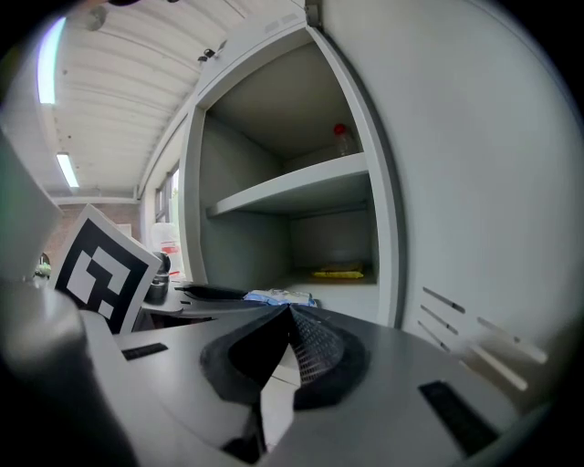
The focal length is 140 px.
Query: Nearer to camera: the point at (x=293, y=162), or the point at (x=380, y=210)? Tell me briefly.
Result: The nearer one is the point at (x=380, y=210).
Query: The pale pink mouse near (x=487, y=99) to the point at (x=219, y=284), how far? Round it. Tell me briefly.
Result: I can't see the pale pink mouse here.
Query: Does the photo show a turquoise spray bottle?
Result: no
Query: Compute the depth of the point at (x=195, y=275) in camera coordinates. Round it. Tell me briefly.
Result: 19 cm from the camera.
Query: Which is the closer of the two, the point at (x=389, y=186) or the red-capped bottle? Tell me briefly.
Result: The point at (x=389, y=186) is nearer.
